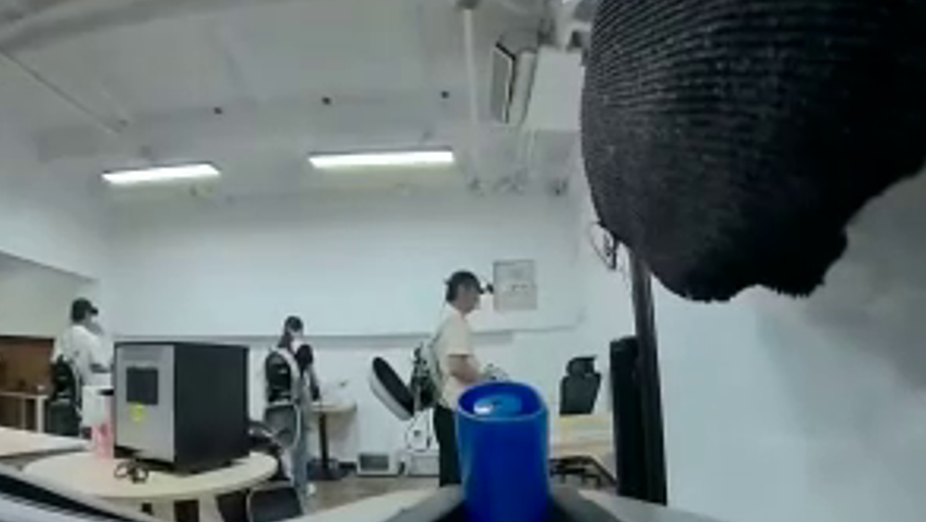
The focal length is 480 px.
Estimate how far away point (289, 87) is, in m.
3.519
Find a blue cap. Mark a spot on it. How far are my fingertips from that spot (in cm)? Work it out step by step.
Where the fingertips would meet: pixel (480, 479), depth: about 10.7 cm
Blue cap: pixel (507, 425), depth: about 9.4 cm
Ahead = object depth - fingertip depth = 9.4 - 10.7 = -1.3 cm
Right of the fingertips: about 0.6 cm
Down from the fingertips: about -1.8 cm
Straight-line distance = sqrt(ahead^2 + right^2 + down^2) = sqrt((-1.3)^2 + 0.6^2 + (-1.8)^2) = 2.3 cm
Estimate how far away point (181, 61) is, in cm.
307.9
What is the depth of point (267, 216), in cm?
451.6
